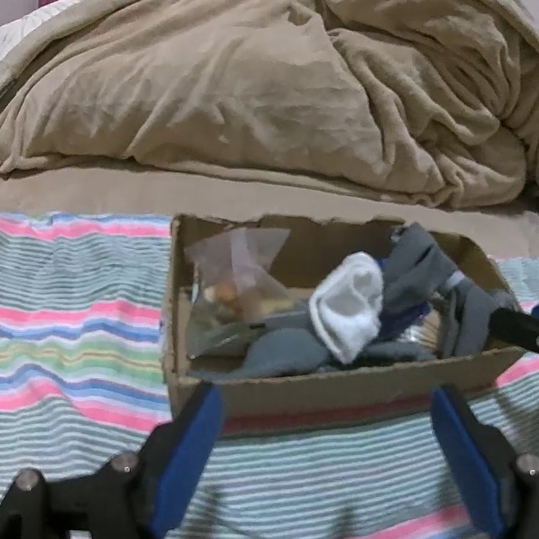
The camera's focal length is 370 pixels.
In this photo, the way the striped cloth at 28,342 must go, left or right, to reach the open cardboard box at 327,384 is right.
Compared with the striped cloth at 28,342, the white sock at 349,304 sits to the right in the photo.
